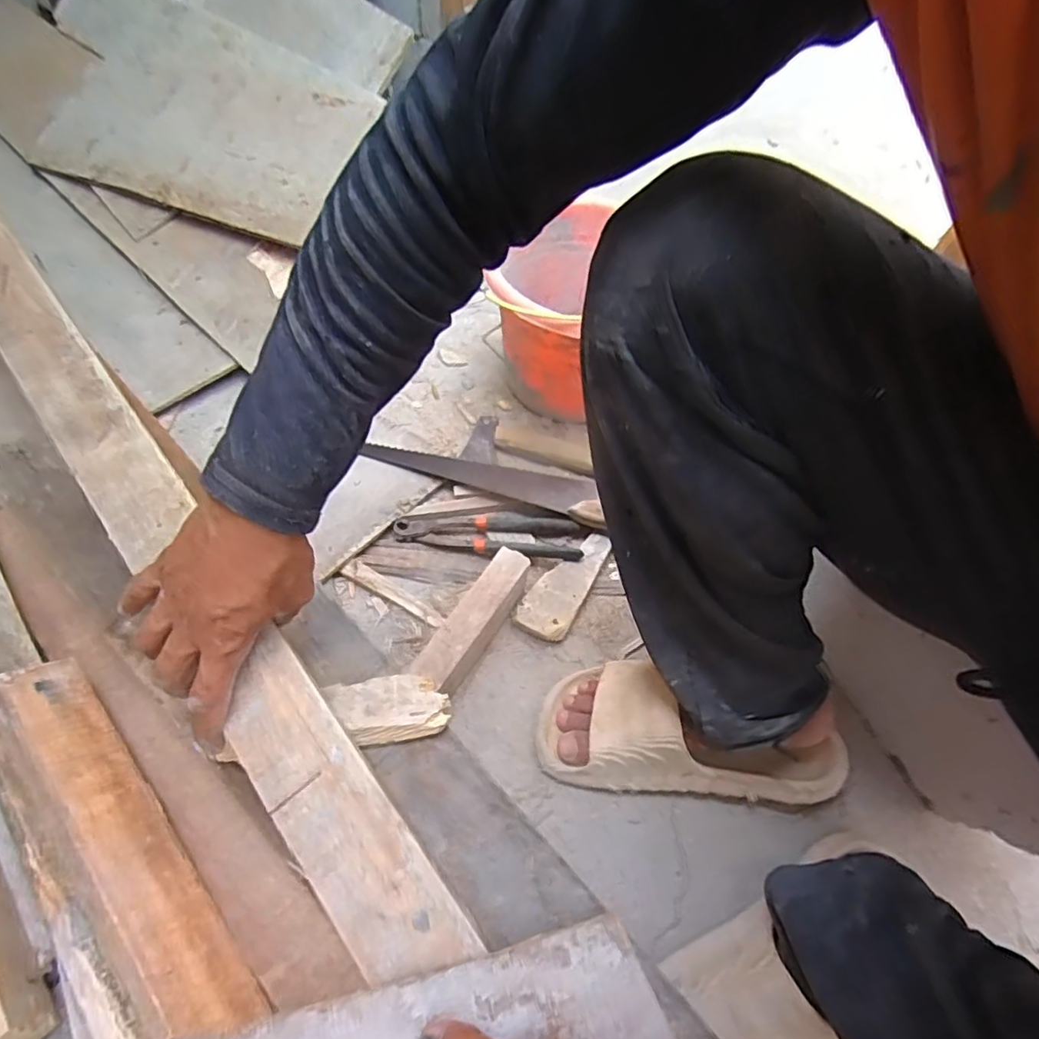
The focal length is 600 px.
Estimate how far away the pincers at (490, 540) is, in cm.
71.4
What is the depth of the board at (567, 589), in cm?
69.5
